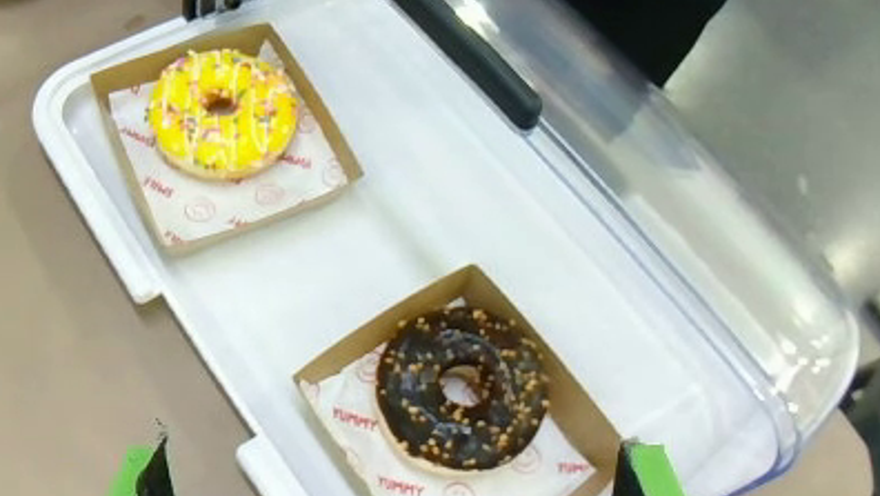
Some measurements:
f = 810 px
Please work out how wide the chocolate donut at pixel [467, 343] is. Answer: 91 mm
Can you tell how far the chocolate donut at pixel [467, 343] is from the camera? Answer: 426 mm
Looking at this photo, what's the depth of the cardboard box at pixel [250, 38]? Answer: 533 mm
